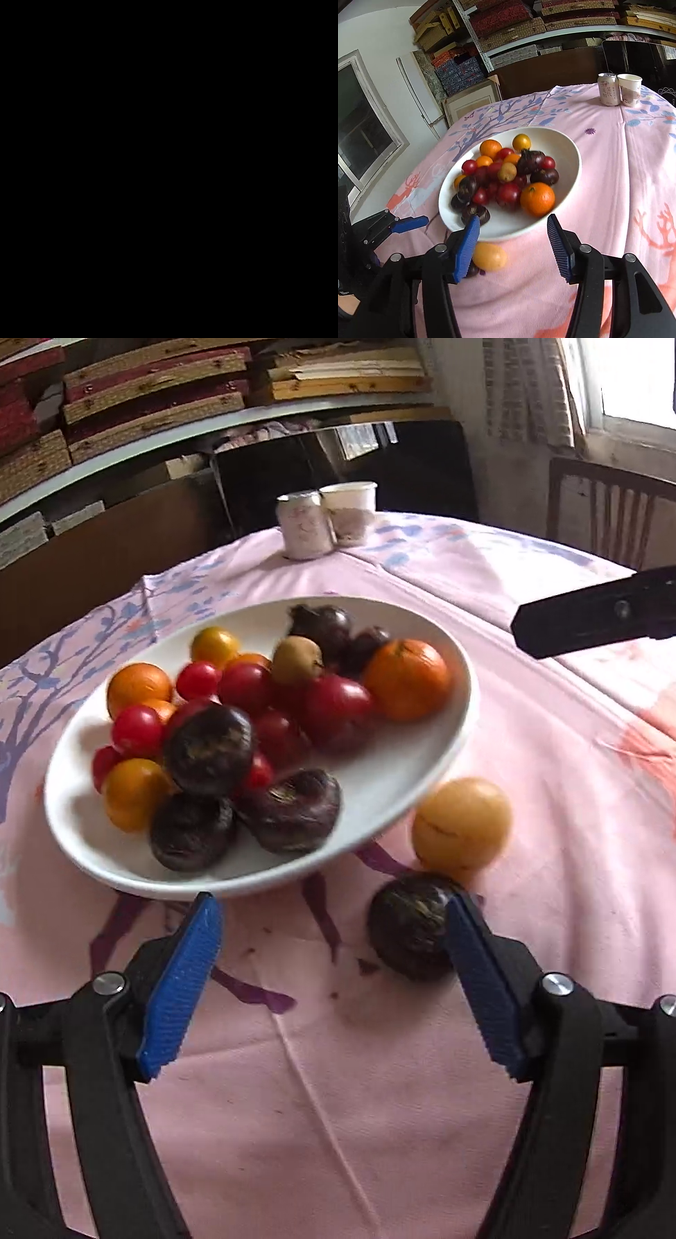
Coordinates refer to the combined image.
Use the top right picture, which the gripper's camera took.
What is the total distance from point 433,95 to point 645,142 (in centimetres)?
175.5

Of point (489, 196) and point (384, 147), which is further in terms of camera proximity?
point (384, 147)

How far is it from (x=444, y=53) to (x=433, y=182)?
5.060ft

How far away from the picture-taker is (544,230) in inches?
7.65

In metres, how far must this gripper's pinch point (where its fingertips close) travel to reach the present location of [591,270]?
0.079

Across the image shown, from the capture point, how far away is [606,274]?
5.8 cm

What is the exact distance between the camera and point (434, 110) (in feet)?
4.836

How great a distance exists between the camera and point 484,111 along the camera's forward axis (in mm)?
689

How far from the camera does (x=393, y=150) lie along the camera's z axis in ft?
3.928

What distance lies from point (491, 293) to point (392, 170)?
4.411 ft

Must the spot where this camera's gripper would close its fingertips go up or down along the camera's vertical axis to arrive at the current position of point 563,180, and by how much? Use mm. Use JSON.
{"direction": "up", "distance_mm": 26}

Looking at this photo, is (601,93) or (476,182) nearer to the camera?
(476,182)

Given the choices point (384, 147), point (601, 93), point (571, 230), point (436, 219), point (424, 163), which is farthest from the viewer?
point (384, 147)

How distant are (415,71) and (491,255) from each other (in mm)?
1728

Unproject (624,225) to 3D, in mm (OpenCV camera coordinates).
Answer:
(142, 67, 147)

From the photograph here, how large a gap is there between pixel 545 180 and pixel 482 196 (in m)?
0.102

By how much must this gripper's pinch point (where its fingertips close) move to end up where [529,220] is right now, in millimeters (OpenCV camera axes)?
(23, 25, 76)

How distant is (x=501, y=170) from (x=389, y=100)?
57.56 inches

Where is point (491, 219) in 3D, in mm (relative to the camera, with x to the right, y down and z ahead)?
(-23, 76, 234)

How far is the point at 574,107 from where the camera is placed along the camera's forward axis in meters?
0.419

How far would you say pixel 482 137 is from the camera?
1.586 feet

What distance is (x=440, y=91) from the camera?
1.497 m

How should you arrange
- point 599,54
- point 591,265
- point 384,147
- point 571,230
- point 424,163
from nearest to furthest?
1. point 591,265
2. point 571,230
3. point 424,163
4. point 599,54
5. point 384,147

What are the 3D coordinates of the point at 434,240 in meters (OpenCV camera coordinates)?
(-0.135, 0.129, 0.252)

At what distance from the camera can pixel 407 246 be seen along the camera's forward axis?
0.258 meters

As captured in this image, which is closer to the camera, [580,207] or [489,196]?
[580,207]

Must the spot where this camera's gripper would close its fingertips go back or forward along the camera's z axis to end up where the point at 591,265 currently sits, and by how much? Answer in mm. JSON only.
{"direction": "back", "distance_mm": 69}
